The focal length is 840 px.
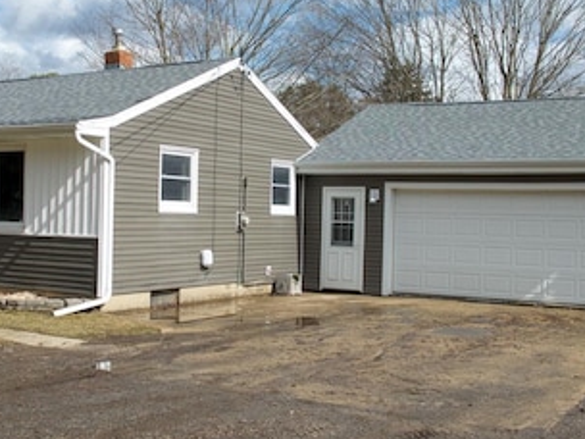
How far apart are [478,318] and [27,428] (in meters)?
9.09

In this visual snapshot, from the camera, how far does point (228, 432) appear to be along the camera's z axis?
20.2 feet

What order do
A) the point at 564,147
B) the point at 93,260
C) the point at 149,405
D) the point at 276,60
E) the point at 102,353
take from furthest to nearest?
the point at 276,60, the point at 564,147, the point at 93,260, the point at 102,353, the point at 149,405

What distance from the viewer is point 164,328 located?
11.8 m

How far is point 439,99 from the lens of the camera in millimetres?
36019

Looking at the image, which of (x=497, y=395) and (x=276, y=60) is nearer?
(x=497, y=395)

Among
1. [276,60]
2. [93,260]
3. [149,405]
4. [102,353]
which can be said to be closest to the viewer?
[149,405]

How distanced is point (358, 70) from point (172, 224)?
77.1ft

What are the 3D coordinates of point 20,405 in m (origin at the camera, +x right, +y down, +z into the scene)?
(-2.23, 1.52, 6.77)

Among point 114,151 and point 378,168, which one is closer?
point 114,151

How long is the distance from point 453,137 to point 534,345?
7.15 metres

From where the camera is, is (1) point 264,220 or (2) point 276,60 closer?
(1) point 264,220

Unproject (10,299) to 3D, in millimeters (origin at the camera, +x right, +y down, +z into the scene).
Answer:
(-4249, 1204, 12427)

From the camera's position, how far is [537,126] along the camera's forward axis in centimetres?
1724

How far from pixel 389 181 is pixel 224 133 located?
11.7 feet

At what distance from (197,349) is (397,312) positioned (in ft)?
16.9

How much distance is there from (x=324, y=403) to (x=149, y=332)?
450 cm

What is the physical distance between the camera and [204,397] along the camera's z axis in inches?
287

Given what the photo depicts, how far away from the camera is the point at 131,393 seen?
24.0 ft

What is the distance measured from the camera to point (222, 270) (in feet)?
51.2

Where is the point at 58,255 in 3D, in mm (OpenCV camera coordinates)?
(-3694, 563, 13072)

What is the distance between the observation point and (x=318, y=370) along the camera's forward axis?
8.85 metres

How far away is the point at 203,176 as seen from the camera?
14987 millimetres
